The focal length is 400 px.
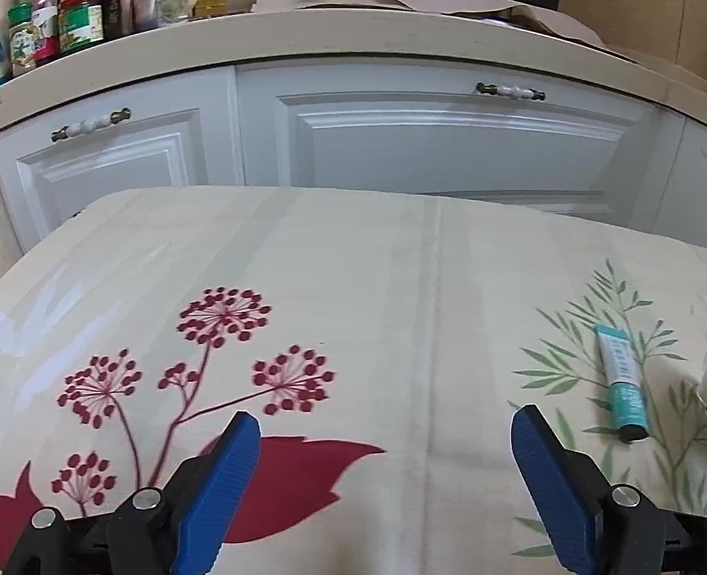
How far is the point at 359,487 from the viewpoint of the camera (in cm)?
14.4

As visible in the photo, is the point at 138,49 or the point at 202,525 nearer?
the point at 202,525

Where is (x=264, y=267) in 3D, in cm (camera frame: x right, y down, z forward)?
(-6.1, -1.4, 26.7)

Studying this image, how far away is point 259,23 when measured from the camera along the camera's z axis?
398 millimetres

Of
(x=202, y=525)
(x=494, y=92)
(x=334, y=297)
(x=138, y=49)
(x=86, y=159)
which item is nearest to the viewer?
(x=202, y=525)

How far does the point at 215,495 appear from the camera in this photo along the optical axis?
81mm

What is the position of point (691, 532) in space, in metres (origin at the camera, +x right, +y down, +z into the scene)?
(0.075, 0.054, 0.052)

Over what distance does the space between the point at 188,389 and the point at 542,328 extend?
0.20m

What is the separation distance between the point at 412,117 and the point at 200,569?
57.1cm

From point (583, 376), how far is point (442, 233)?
158 mm

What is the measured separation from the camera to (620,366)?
178 millimetres

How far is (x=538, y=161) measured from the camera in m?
0.62

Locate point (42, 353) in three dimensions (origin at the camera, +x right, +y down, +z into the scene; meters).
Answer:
(-0.204, 0.038, 0.199)

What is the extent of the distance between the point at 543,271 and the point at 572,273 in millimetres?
24

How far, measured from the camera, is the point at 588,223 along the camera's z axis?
333mm

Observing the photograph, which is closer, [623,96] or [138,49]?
[138,49]

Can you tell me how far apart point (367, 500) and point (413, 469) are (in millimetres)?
24

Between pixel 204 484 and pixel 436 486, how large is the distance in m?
0.10

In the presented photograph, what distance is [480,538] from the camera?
123 millimetres

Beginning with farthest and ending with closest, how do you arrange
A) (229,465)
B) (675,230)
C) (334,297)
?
(675,230)
(334,297)
(229,465)

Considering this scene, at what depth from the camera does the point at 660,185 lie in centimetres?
65.0

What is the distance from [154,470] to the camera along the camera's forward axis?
0.480 ft
